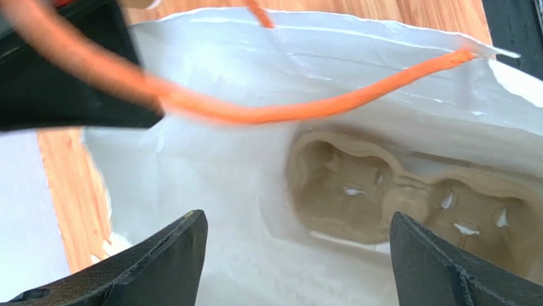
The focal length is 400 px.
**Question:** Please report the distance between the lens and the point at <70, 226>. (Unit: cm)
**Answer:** 68.4 centimeters.

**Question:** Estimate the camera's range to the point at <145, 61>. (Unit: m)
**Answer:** 0.180 meters.

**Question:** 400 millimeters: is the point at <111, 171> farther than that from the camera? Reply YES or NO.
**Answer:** NO.

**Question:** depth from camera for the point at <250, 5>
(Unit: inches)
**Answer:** 18.0 inches.

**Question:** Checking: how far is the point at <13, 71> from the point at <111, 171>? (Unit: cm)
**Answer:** 6.7 centimeters.

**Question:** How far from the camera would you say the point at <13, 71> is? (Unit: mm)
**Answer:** 144 millimeters.

